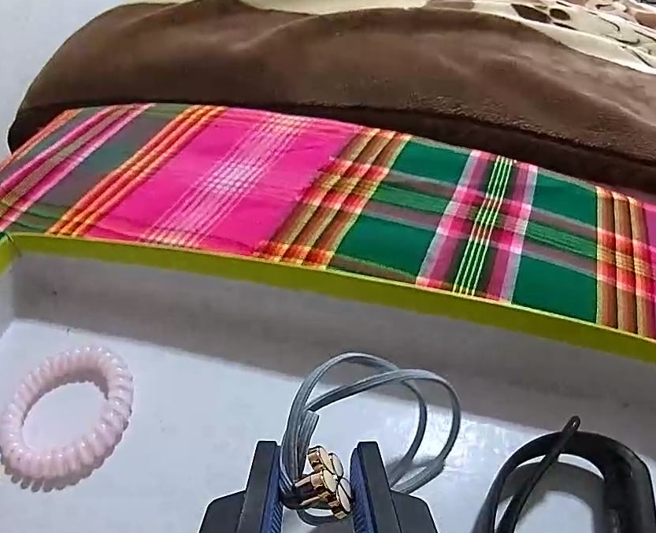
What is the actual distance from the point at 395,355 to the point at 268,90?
49.8 centimetres

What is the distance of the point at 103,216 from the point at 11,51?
4.574 feet

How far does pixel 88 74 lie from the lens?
25.42 inches

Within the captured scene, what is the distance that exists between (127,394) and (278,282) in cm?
6.4

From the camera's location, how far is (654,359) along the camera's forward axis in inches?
5.09

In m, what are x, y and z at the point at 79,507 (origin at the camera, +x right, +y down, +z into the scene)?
(-0.079, 0.074, 0.124)

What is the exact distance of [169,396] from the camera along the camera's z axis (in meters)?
0.156

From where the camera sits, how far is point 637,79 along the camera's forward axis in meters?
0.575

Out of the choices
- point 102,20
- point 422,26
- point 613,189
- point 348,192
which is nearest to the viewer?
point 348,192

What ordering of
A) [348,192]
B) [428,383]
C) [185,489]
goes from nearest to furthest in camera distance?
[185,489] < [428,383] < [348,192]

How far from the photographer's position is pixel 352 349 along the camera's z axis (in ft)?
0.526

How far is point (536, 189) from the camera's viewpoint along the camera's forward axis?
0.243 m

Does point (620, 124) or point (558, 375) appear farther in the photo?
point (620, 124)

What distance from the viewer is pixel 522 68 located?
21.27 inches

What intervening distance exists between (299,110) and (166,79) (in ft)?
0.665

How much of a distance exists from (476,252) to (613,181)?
382 millimetres

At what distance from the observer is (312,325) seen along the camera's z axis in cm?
16.1

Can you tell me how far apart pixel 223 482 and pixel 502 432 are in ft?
0.292

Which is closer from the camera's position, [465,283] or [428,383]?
[428,383]

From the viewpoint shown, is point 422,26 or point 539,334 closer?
point 539,334

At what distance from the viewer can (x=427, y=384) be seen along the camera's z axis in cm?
15.4

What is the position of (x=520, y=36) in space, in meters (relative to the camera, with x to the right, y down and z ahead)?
(0.288, -0.355, 0.633)

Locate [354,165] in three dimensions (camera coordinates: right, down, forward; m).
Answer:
(0.014, -0.055, 0.258)
